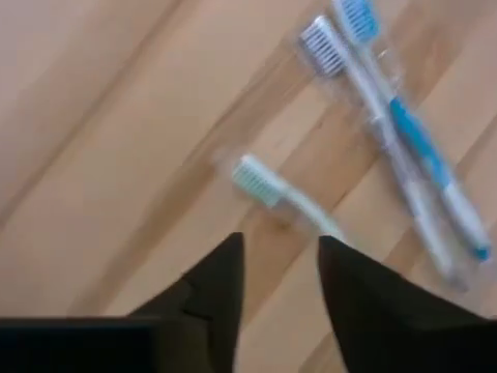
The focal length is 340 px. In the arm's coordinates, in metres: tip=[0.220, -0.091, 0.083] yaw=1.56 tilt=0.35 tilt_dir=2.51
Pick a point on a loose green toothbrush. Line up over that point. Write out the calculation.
Loose green toothbrush: pixel (264, 189)
Where the gripper would land: (232, 208)
Offset right in the picture ~ 0.021 m
Offset up in the picture ~ 0.012 m
Picture right, in the arm's axes = (cos(yaw), sin(yaw)) = (cos(1.56), sin(1.56)) = (0.011, 1.000)
Picture up, in the arm's axes = (-sin(yaw), cos(yaw)) = (-1.000, 0.011)
Move = offset right * picture right + offset up * picture up = 0.021 * (0.011, 1.000) + 0.012 * (-1.000, 0.011) = (-0.012, 0.021) m
Goal = tip + move = (0.220, -0.091) + (-0.012, 0.021) = (0.208, -0.070) m
Length of the move = sqrt((-0.012)**2 + 0.021**2) = 0.024 m
Lined up before the move (within 0.02 m)? 0.024 >= 0.02, so no
